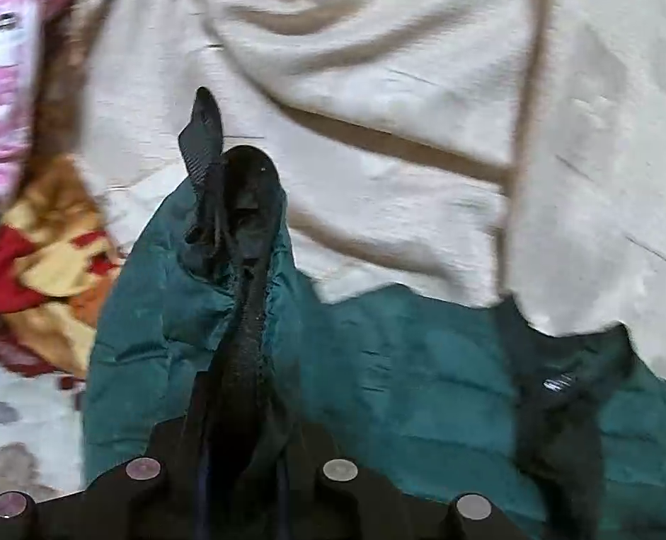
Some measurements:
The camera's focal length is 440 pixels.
Point column 110, row 108 is at a depth of 38 cm.
Going straight from point column 1, row 221 to point column 110, row 108 covers 17 cm.
The distance between the lens and point column 290, row 92 is 36 cm.
The estimated depth of point column 512, row 258 from the camera is 36 cm.
